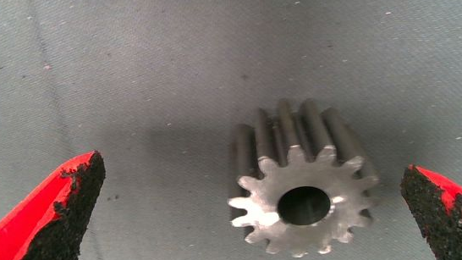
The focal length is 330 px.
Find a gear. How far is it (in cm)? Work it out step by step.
Location: (303, 202)
Opposite edges: (299, 256), (308, 100)
Apparent size = √((308 − 299)² + (256 − 100)²) = 156 px
Real size ≈ 4.6 cm
Distance = focal length × real size / apparent size = 330 × 4.6 / 156 = 9.7 cm
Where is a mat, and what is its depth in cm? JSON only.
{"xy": [202, 12], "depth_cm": 9.0}
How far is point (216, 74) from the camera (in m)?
0.098
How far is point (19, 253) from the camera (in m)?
0.061
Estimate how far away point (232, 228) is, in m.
0.128
